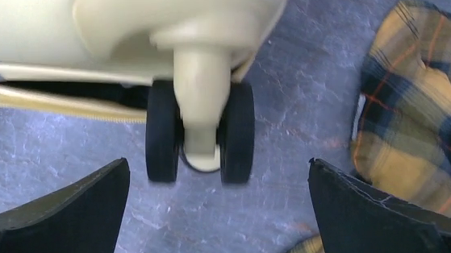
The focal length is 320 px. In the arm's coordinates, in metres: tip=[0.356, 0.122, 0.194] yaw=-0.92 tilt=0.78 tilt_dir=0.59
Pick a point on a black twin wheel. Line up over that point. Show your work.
Black twin wheel: at (165, 130)
Going straight down, the gripper lands at: (217, 163)
Gap right in the image ≈ -0.024 m
Gap up in the image ≈ 0.017 m
Image right, in the arm's axes = (cos(yaw), sin(yaw)) = (cos(-0.92), sin(-0.92)) = (0.606, -0.796)
Image up, in the arm's axes = (-sin(yaw), cos(yaw)) = (0.796, 0.606)
Move = gap right × image right + gap up × image up = -0.024 × (0.606, -0.796) + 0.017 × (0.796, 0.606) = (-0.001, 0.029) m
New position = tip + move = (0.356, 0.122) + (-0.001, 0.029) = (0.355, 0.151) m
Distance to move = √((-0.001)² + 0.029²) = 0.029 m
Lined up before moving (within 0.02 m)? 0.029 ≥ 0.02, so no
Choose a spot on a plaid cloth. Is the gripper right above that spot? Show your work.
Plaid cloth: at (416, 138)
Going straight down, the gripper lands at: (217, 163)
Gap right in the image ≈ 0.193 m
Gap up in the image ≈ -0.010 m, after correcting for the viewing angle (in raw pixels, the point is above the landing spot)
Image right, in the arm's axes = (cos(yaw), sin(yaw)) = (cos(-0.92), sin(-0.92)) = (0.606, -0.796)
Image up, in the arm's axes = (-sin(yaw), cos(yaw)) = (0.796, 0.606)
Move = gap right × image right + gap up × image up = 0.193 × (0.606, -0.796) + (-0.010) × (0.796, 0.606) = (0.109, -0.160) m
New position = tip + move = (0.356, 0.122) + (0.109, -0.160) = (0.465, -0.038) m
Distance to move = √(0.109² + (-0.160)²) = 0.194 m
Lined up (within 0.02 m)? 0.194 ≥ 0.02, so no
